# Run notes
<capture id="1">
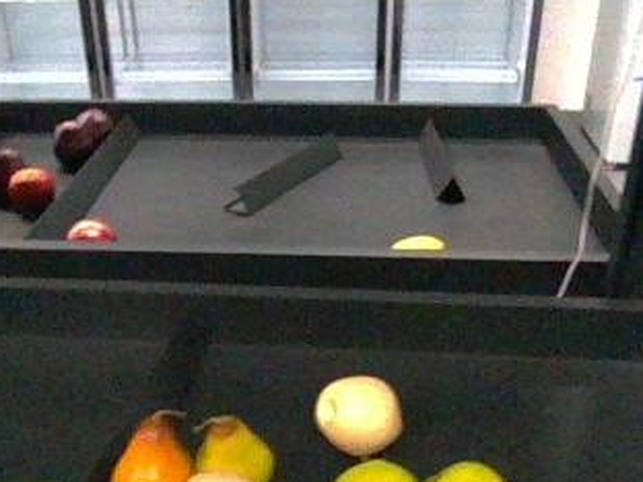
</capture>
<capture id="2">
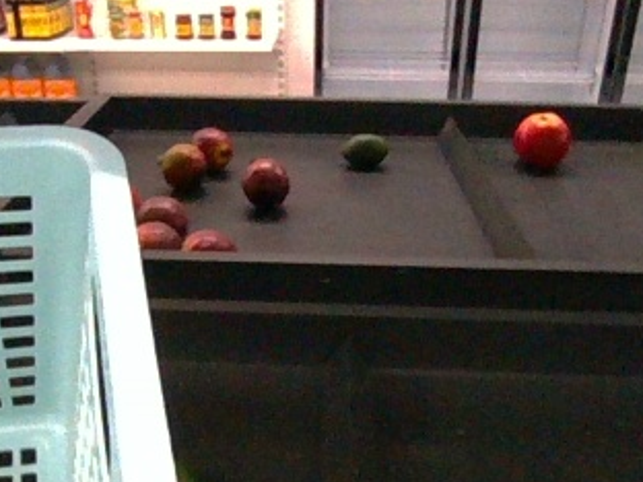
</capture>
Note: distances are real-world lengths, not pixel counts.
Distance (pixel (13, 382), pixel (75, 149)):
16 cm
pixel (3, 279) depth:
45 cm
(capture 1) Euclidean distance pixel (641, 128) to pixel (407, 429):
43 cm
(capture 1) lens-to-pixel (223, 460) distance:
74 cm
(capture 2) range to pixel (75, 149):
40 cm
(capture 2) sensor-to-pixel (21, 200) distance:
63 cm
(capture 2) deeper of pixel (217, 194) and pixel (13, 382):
Pixel (217, 194)
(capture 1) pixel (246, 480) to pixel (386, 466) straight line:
12 cm
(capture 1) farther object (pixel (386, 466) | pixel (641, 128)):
Pixel (641, 128)
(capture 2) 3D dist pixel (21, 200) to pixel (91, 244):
29 cm
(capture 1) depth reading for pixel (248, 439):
76 cm
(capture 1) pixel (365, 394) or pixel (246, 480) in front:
Pixel (246, 480)
